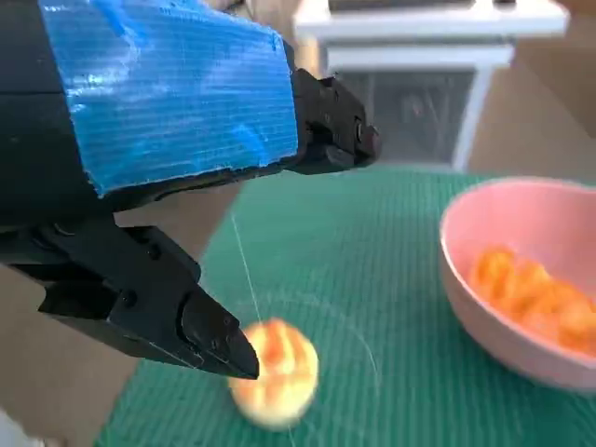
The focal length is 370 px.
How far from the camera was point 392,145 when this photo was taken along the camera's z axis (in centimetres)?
154.1

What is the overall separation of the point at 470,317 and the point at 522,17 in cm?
93.1

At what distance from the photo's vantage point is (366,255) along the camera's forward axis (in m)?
0.417

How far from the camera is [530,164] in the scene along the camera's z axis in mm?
1751

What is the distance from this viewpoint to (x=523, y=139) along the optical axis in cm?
192.5

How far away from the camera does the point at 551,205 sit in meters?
0.352

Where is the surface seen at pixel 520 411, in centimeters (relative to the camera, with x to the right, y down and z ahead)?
(17.5, 14.5, 28.3)

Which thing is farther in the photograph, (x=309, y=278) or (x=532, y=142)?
(x=532, y=142)

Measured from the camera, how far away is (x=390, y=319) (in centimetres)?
35.2

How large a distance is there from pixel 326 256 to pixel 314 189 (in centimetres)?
13.1

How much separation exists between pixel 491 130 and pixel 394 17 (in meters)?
1.324

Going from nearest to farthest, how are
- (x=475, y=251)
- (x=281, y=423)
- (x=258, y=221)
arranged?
(x=281, y=423), (x=475, y=251), (x=258, y=221)

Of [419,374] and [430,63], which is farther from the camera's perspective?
[430,63]

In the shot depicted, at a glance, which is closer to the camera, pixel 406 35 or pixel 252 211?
pixel 252 211

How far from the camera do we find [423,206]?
478mm

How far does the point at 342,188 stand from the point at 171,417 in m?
0.347

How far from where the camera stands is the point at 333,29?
97.7 cm

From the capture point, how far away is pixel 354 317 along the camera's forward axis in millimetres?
357

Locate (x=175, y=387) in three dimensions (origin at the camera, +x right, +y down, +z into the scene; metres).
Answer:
(-0.105, 0.140, 0.313)

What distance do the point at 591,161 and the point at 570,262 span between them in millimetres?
1870

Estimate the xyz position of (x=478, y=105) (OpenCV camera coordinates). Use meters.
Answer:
(0.654, -0.434, 1.307)

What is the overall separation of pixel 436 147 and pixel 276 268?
4.270 feet

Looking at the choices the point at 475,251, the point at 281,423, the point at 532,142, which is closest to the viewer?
the point at 281,423
